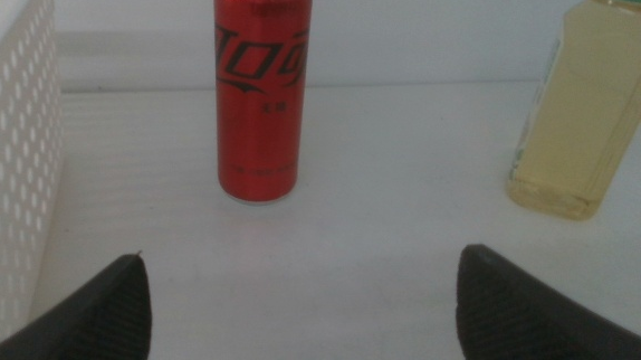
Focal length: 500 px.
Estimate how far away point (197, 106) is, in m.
0.481
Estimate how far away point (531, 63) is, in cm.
56.5
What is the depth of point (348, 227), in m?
0.340
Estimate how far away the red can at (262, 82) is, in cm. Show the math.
True size ≈ 5.3 cm
Edges: (216, 82), (304, 82)
Size in the image = 304 − 216 = 88 px
Depth = focal length × true size / size in the image = 500 × 5.3 / 88 = 30.1 cm
